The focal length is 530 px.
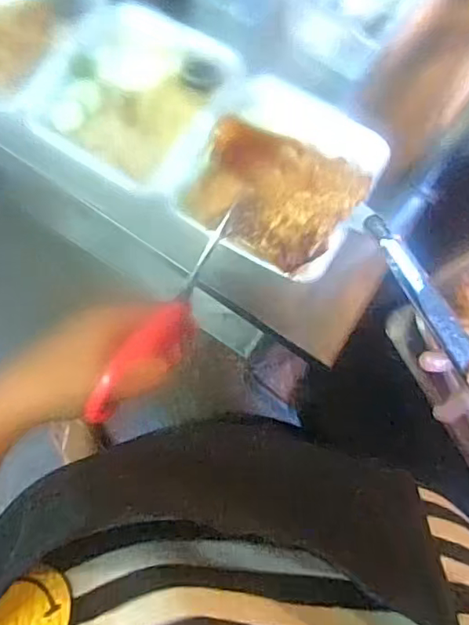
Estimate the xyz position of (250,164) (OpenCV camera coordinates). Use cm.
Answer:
(1.1, -10.3, 35.3)

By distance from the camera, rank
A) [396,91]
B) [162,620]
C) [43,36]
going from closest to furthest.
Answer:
[162,620], [43,36], [396,91]

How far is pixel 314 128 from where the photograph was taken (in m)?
0.525

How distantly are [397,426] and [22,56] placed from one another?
55.0cm

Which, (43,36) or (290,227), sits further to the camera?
(43,36)

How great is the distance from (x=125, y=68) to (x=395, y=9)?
0.314 metres

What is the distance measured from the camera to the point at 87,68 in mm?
520

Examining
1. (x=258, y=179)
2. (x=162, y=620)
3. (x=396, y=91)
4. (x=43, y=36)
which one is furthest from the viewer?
(x=396, y=91)

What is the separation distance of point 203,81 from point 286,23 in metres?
0.130

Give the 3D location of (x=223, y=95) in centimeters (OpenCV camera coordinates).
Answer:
(-1.1, -22.5, 51.5)

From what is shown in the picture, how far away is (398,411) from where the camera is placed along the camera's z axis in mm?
577

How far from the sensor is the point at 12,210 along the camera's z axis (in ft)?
4.259

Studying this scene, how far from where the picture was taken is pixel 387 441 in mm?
582

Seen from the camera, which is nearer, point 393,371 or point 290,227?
point 290,227

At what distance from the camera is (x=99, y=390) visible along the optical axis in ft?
1.162

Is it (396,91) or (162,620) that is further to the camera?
(396,91)

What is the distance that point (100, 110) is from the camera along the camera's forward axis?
20.28 inches

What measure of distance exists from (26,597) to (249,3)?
1.843 ft

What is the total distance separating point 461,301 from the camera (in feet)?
1.797

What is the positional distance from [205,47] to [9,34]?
0.698 feet

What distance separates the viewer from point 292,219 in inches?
14.43

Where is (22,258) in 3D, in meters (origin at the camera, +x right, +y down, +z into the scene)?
(-0.545, -0.142, 1.312)

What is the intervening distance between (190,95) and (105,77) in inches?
3.73
